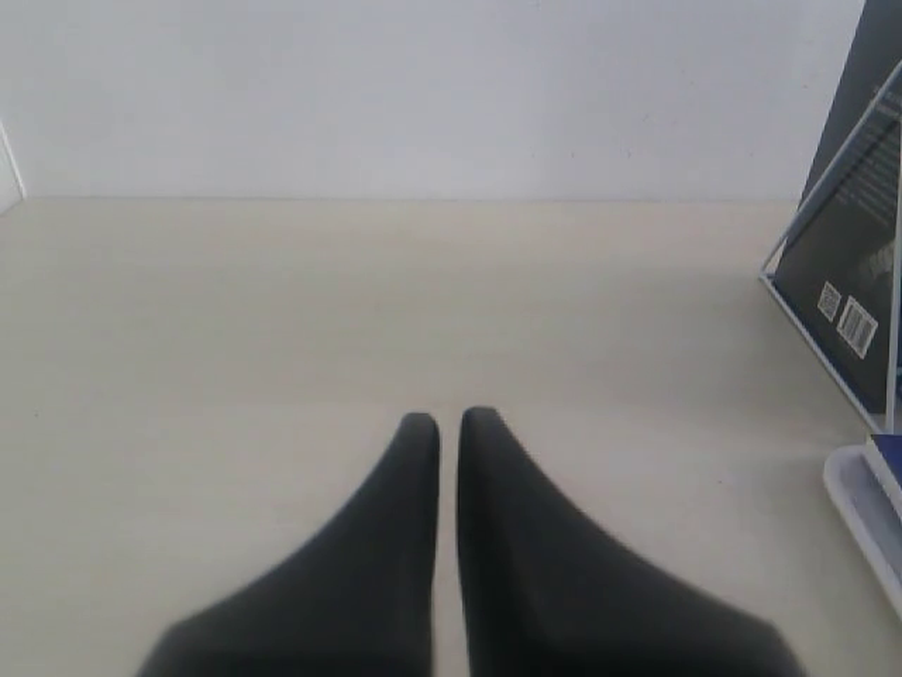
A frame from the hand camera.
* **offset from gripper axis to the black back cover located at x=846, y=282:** right 0.25 m / down 0.07 m
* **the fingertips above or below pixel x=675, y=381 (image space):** below
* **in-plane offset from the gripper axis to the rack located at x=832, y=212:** right 0.25 m / down 0.03 m
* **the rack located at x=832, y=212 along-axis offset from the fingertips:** 0.35 m
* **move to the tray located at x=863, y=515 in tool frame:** right 0.20 m / down 0.14 m / forward 0.18 m
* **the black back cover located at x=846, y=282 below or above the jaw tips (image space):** above
